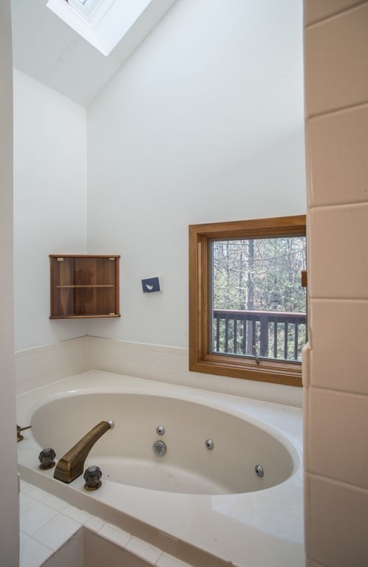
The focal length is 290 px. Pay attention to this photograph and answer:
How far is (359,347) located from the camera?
1.39 feet

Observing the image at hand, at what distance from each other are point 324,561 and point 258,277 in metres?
1.62

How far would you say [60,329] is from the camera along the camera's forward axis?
224cm

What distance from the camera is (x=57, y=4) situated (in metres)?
1.76

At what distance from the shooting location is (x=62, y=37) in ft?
6.21

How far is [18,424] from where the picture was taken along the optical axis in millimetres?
1573

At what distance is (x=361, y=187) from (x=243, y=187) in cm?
151

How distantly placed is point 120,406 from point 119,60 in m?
2.56

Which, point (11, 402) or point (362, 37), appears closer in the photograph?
point (362, 37)

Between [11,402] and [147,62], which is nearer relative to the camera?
[11,402]

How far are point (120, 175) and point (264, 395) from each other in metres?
1.92

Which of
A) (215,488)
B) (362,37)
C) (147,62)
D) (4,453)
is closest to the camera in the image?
(362,37)

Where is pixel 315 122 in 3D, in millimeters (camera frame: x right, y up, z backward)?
(202, 246, -440)

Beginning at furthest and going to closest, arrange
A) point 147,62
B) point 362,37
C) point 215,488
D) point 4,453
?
point 147,62 → point 215,488 → point 4,453 → point 362,37

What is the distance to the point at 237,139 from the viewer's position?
1855 millimetres

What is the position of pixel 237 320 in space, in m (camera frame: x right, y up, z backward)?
(0.38, -0.26, -2.04)

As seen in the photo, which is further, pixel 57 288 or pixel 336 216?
pixel 57 288

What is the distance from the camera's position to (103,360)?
239 cm

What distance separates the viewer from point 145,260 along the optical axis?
2.18 metres

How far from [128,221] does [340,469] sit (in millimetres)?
2077

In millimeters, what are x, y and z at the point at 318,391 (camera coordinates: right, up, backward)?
(211, -170, -452)

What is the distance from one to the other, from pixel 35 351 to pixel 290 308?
5.86 feet

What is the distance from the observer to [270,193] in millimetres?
1764
